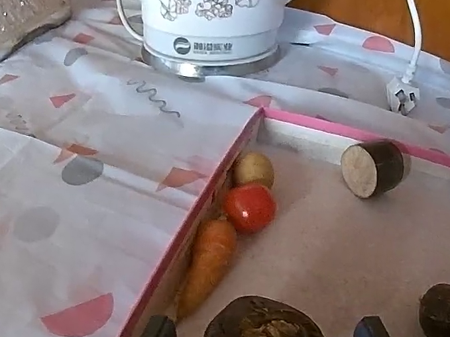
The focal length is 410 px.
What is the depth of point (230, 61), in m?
0.371
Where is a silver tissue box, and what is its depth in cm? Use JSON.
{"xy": [1, 8], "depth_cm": 35.6}
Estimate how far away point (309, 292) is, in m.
0.204
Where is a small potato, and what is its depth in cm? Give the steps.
Location: (254, 169)
Endpoints: (232, 168), (273, 170)
Span in pixels = √((273 − 232)² + (170 − 168)²) = 41 px
True span ≈ 2.4 cm
Distance = focal length × true span ÷ span in pixels = 410 × 2.4 ÷ 41 = 24.0 cm
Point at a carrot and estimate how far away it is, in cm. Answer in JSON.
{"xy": [208, 265], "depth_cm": 19.2}
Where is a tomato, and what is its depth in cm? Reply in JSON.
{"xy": [250, 206], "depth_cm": 21.5}
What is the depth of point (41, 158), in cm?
26.2
